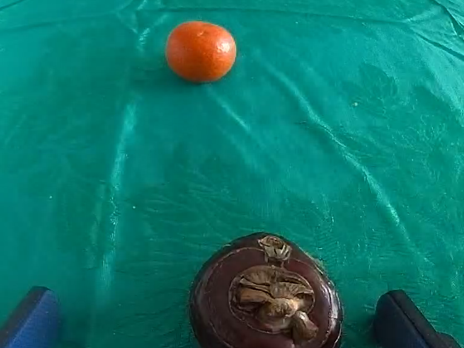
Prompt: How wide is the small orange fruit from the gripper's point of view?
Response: approximately 3.3cm

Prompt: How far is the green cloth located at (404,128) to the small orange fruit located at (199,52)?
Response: approximately 10.3cm

